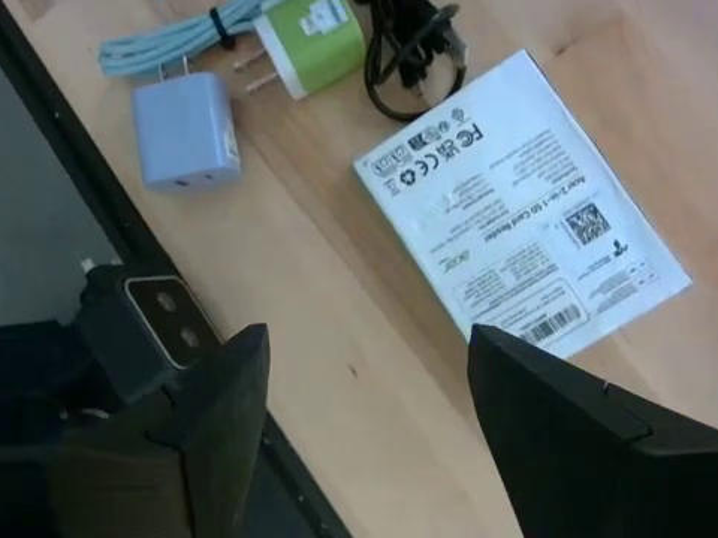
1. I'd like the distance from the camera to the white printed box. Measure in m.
0.195 m, roughly.
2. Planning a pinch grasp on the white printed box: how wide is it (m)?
About 0.084 m, judging by the image.
